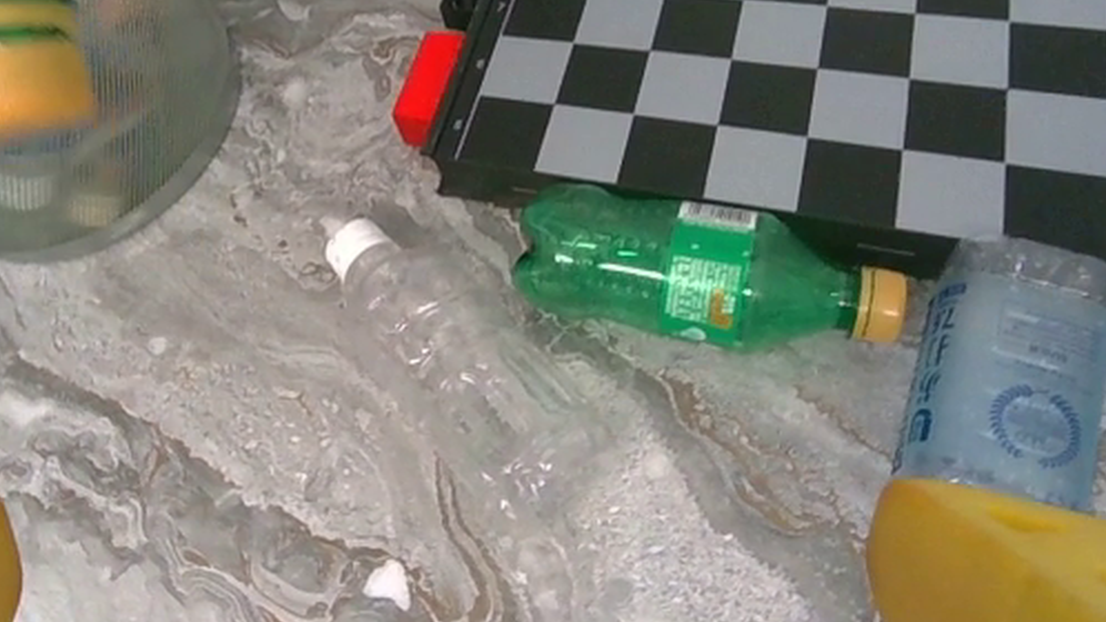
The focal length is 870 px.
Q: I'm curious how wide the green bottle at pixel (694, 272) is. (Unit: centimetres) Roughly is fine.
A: Something like 6 cm.
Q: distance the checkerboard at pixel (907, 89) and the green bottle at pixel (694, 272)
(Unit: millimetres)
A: Somewhere around 142 mm.
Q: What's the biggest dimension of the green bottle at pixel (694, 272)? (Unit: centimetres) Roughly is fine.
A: Maybe 15 cm.
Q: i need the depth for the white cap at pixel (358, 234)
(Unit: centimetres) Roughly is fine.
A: Approximately 40 cm.
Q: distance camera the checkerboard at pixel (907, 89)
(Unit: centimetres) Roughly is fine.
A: The checkerboard at pixel (907, 89) sits about 39 cm away.
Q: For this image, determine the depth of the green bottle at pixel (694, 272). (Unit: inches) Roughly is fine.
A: Around 14 in.
